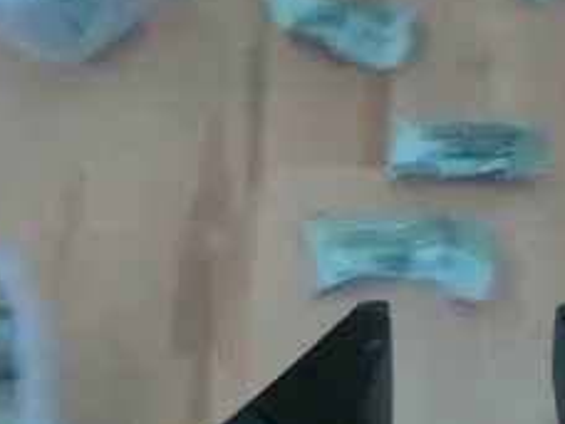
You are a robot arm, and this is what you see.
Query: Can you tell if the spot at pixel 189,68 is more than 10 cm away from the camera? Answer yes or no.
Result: yes
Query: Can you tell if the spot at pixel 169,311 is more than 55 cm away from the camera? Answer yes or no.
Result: no
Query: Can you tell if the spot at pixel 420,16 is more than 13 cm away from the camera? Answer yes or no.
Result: yes
